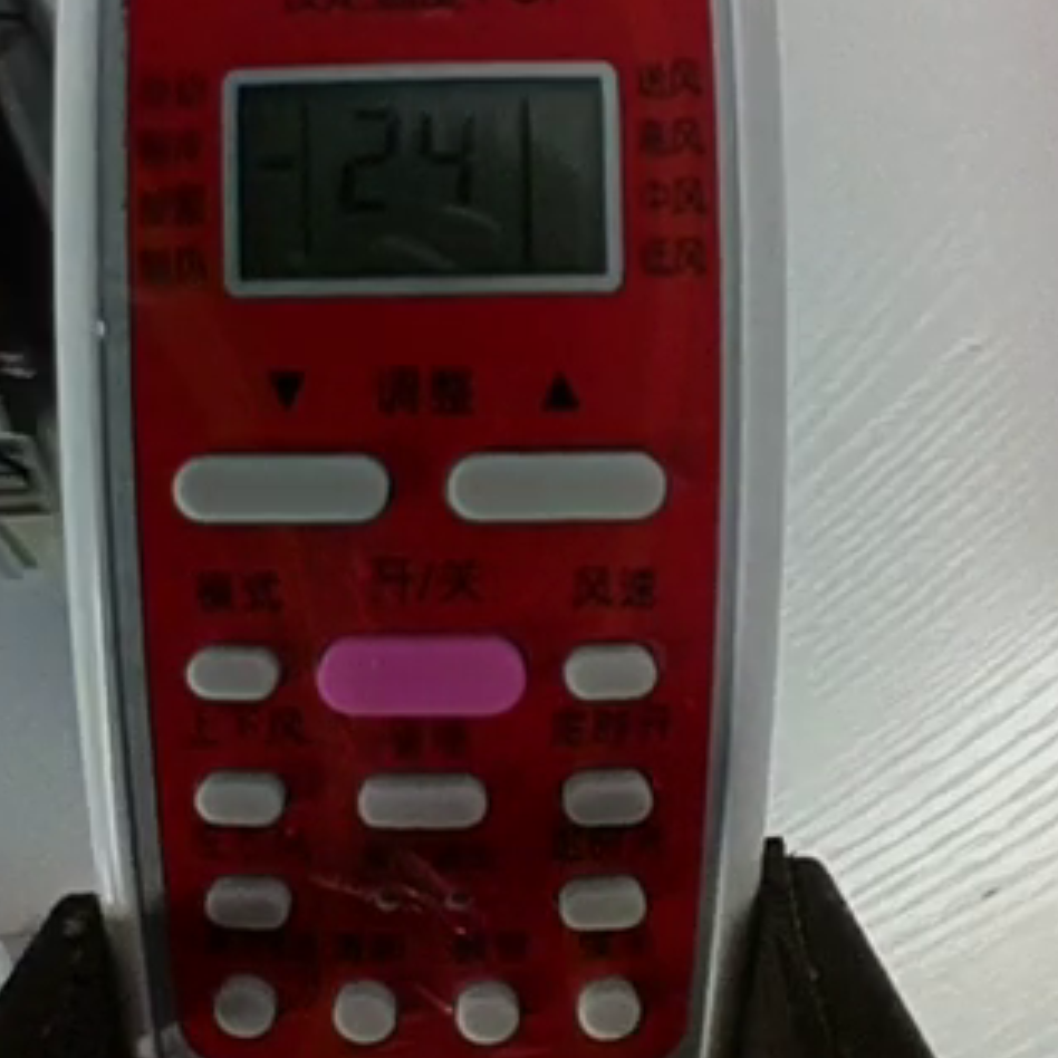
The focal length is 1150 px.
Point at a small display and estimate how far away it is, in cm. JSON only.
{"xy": [423, 182], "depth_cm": 7.7}
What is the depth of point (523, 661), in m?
0.078
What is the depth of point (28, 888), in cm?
49.4
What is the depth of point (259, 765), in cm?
7.9
